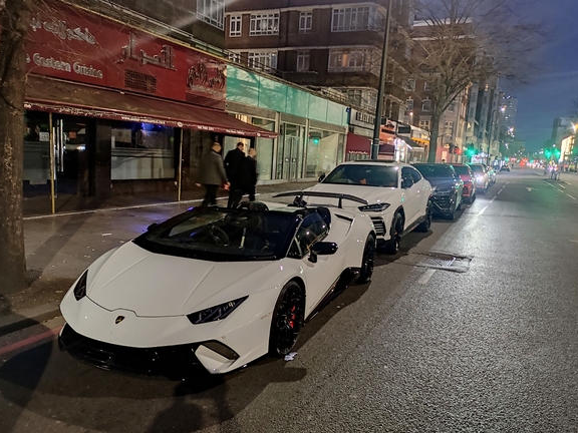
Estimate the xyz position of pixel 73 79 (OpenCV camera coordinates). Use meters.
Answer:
(-5.40, -3.44, 11.44)

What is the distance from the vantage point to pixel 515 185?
34151 millimetres

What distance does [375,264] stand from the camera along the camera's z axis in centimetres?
788

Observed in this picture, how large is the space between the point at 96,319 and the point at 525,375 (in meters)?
3.61

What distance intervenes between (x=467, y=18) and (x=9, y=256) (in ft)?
95.1

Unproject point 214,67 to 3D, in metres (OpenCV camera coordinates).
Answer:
(-2.67, -5.32, 16.19)

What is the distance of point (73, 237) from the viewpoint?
8111mm

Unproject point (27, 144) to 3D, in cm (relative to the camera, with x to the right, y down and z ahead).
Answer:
(-660, -181, 1156)

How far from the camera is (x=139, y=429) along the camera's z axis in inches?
118

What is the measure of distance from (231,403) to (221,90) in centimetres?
1490

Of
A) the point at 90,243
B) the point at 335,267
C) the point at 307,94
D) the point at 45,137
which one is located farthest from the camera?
the point at 307,94

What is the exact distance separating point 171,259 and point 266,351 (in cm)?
122

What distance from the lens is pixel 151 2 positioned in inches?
573

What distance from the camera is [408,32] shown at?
131 ft

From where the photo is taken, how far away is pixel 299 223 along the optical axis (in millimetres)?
4776

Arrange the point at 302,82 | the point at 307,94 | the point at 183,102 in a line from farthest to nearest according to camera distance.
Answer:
the point at 302,82 → the point at 307,94 → the point at 183,102

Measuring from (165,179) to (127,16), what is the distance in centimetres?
516

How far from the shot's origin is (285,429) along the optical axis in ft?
9.94

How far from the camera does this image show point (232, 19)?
3984 cm

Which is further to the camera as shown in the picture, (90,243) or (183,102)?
(183,102)

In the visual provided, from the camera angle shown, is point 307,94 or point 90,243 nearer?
point 90,243

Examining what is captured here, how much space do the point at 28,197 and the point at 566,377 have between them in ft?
40.0

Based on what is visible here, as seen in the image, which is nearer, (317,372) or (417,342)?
(317,372)
